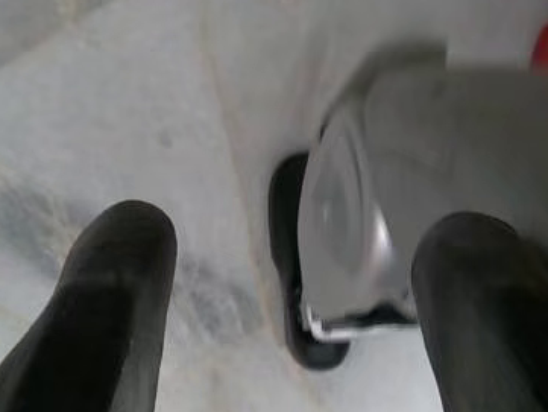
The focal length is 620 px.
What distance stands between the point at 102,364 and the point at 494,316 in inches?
1.80

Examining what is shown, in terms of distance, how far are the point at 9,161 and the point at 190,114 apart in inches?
6.76

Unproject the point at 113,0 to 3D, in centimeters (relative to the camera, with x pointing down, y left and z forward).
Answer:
(-18.2, 14.4, 54.2)

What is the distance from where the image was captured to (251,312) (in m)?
0.578

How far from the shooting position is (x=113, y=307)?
70mm

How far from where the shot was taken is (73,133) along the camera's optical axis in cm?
55.3

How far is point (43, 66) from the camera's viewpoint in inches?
21.47

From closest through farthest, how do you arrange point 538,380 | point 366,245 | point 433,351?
point 538,380
point 433,351
point 366,245

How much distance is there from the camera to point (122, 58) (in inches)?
21.58

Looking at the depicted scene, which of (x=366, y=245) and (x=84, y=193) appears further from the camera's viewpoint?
(x=84, y=193)

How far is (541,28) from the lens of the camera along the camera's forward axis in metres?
0.562

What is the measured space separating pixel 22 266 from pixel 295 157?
10.80 inches

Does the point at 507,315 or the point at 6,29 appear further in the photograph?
the point at 6,29

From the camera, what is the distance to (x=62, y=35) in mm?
543

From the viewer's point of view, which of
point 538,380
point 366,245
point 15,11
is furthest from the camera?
point 15,11

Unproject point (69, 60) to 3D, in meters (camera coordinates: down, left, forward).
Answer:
(-0.131, 0.185, 0.546)

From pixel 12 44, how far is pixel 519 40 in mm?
456

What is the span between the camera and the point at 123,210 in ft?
0.328

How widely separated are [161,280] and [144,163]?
1.562 feet

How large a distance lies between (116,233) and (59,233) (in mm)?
503

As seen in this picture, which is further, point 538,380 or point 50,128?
point 50,128

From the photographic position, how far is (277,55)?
55.4 centimetres

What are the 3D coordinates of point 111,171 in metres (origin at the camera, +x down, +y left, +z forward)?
(-0.032, 0.150, 0.558)
